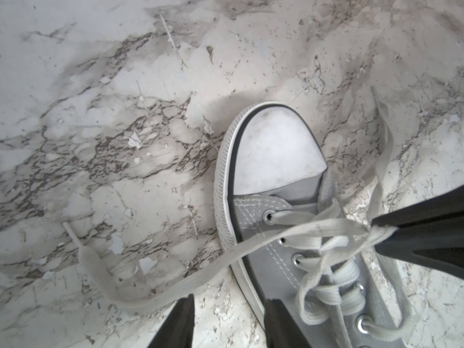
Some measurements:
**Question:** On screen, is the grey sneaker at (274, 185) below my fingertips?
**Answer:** no

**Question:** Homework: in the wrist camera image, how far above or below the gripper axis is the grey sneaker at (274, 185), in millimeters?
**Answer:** up: 32 millimetres

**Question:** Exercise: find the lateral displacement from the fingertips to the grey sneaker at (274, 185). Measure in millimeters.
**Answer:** right: 28 millimetres

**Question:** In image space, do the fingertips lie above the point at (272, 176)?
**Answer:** no

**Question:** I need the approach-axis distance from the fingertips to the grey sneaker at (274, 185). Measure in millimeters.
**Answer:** ~54 millimetres

